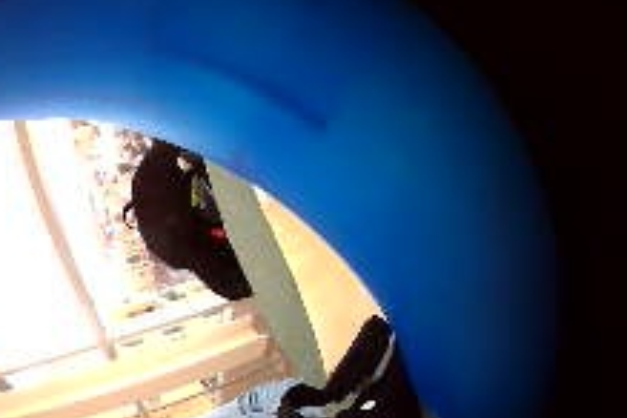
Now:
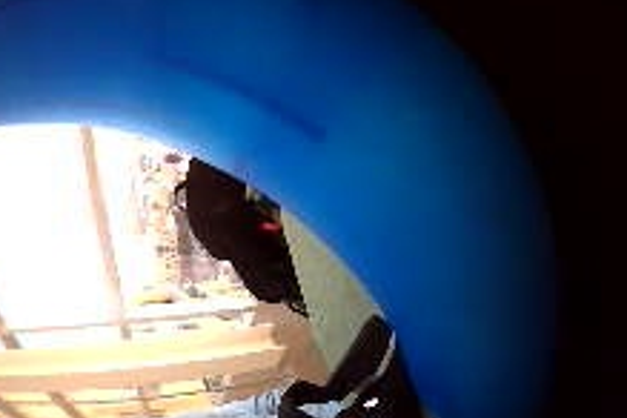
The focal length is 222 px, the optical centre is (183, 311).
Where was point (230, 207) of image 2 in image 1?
[180, 217]
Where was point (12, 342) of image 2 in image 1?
[3, 384]
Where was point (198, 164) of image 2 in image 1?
[141, 181]
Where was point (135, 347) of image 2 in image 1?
[125, 364]
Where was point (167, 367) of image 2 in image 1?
[161, 377]
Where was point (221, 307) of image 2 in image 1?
[201, 308]
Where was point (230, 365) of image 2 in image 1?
[222, 362]
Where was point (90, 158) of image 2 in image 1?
[40, 190]
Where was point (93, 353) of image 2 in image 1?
[83, 379]
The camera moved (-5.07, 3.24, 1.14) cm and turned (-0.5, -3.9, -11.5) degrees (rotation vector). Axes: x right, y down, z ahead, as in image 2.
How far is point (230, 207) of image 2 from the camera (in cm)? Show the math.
Same point in image 1: (180, 217)
Lens distortion: too large to triangulate
Depth ≈ 60.5 cm
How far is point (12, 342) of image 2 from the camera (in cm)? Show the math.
Same point in image 1: (3, 384)
Lens distortion: too large to triangulate
Depth ≈ 179.5 cm
